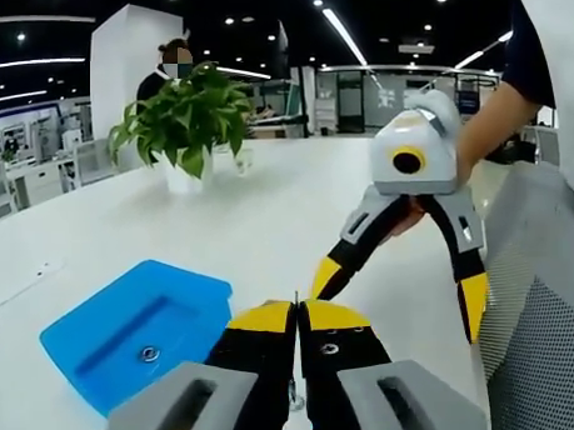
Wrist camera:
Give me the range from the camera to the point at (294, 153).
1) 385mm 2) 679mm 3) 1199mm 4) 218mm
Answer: 3
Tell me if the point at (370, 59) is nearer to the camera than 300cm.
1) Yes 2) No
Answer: 2
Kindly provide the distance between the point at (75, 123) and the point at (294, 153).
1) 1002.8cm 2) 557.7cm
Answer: 2
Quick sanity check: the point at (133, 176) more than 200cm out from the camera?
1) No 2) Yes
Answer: 1
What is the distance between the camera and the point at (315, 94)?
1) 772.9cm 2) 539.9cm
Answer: 2
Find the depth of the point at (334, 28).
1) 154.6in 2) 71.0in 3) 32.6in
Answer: 1
